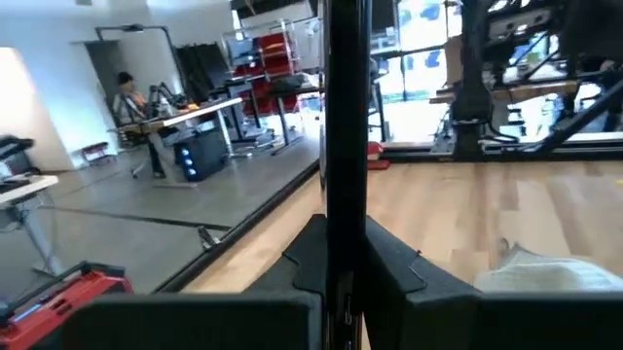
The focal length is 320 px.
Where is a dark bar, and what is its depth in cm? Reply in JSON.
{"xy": [343, 205], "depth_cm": 8.3}
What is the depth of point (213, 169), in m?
3.77
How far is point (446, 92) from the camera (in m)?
2.05
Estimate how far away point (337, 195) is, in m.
0.08
